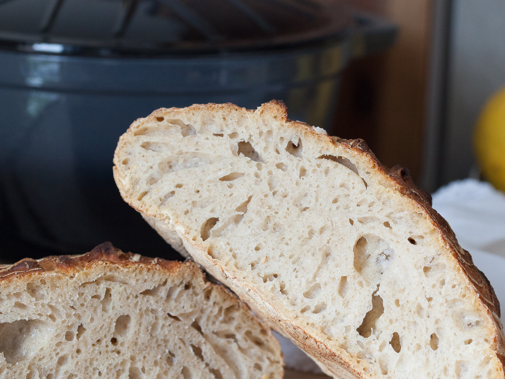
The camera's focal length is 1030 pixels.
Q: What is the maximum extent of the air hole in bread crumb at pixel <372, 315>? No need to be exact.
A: 21 mm
